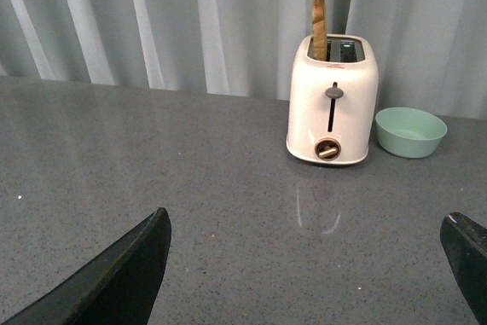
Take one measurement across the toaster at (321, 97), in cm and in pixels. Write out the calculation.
Actual size ≈ 12.4 cm
Edge pixels: (290, 95), (375, 103)
Apparent size = √((375 - 290)² + (103 - 95)²) = 85 px
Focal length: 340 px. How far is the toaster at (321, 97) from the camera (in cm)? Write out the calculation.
Depth = focal length × actual size / apparent size = 340 × 12.4 / 85 = 49.6 cm
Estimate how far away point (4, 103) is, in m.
0.762
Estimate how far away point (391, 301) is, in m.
0.347
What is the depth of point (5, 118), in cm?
70.0
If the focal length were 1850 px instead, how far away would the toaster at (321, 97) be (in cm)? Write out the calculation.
Depth = focal length × actual size / apparent size = 1850 × 12.4 / 85 = 269.9 cm
